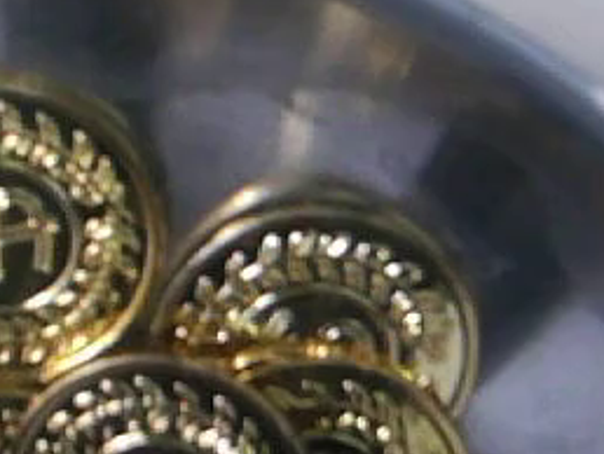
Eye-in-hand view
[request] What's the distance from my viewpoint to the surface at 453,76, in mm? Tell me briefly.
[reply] The surface at 453,76 appears at a camera distance of 109 millimetres.
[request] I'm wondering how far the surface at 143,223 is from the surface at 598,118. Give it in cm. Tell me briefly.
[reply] The distance from the surface at 598,118 to the surface at 143,223 is 4.4 centimetres.
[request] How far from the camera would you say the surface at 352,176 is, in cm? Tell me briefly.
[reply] The surface at 352,176 lies at roughly 11.6 centimetres from the camera.
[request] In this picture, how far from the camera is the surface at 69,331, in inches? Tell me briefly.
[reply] The surface at 69,331 lies at roughly 4.6 inches from the camera.
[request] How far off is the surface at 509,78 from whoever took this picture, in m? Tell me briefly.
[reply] The depth of the surface at 509,78 is 0.108 metres.
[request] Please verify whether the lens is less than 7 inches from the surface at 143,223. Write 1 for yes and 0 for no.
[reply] 1
